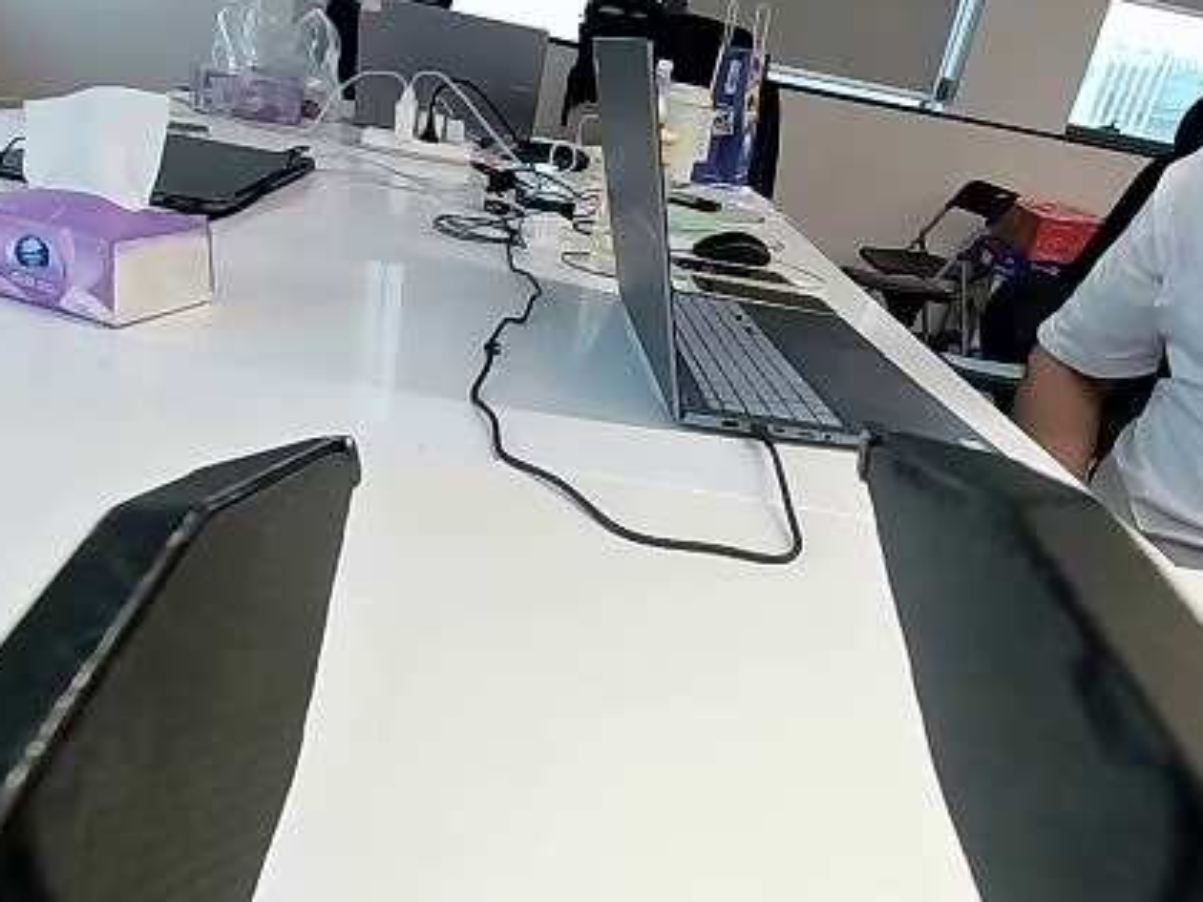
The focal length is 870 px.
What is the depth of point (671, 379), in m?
0.603
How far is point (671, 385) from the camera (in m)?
0.604
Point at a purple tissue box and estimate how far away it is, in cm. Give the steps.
Pixel: (55, 250)
Edge pixels: (72, 314), (97, 199)
Span in pixels = sqrt((97 - 72)^2 + (314 - 199)^2) = 118 px
Real span: about 7.9 cm
Depth = focal length * real span / span in pixels = 870 * 7.9 / 118 = 58.2 cm
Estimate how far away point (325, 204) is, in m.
1.069
